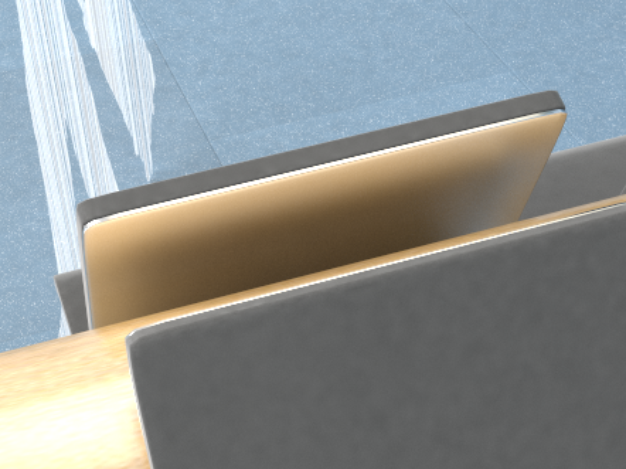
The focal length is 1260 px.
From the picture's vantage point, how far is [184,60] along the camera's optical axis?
3.11 m

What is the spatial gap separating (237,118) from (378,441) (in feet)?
6.16

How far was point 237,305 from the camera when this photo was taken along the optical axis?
3.40ft

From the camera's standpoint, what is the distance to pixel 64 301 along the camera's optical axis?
1.78 meters

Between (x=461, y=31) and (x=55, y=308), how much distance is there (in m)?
1.31

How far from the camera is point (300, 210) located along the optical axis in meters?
1.25

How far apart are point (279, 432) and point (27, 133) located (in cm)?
197

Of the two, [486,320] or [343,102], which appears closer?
[486,320]

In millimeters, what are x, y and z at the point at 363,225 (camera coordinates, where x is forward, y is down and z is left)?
(1320, -8, -52)

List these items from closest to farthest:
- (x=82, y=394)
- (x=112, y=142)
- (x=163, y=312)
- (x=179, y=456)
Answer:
(x=179, y=456)
(x=82, y=394)
(x=163, y=312)
(x=112, y=142)

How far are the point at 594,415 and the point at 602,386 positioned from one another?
0.09 feet

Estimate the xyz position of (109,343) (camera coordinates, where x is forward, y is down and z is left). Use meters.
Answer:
(1.15, 0.10, 0.19)

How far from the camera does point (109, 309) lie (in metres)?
1.29

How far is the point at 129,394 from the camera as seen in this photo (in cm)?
111

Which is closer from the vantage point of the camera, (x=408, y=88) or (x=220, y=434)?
(x=220, y=434)

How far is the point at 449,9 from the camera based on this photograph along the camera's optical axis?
3.26 metres

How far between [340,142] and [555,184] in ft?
2.73

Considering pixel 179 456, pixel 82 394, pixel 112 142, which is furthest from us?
pixel 112 142

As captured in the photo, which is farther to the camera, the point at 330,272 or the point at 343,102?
the point at 343,102

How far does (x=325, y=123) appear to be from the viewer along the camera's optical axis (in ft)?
9.40

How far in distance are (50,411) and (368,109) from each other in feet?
6.23

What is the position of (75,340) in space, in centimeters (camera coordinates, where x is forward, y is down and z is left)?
(117, 10, 22)

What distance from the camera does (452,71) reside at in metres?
3.02
